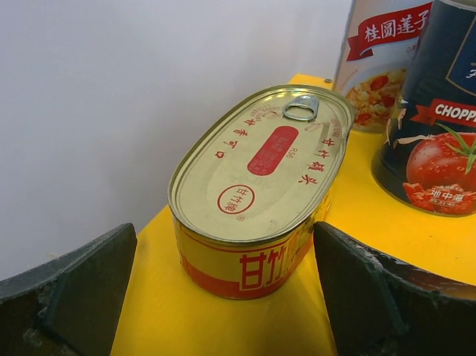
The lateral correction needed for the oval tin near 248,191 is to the right.
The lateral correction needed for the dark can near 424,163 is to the right.
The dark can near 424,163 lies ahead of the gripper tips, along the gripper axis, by 4 cm.
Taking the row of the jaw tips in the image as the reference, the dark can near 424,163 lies above it.
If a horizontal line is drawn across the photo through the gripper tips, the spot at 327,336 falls below it.
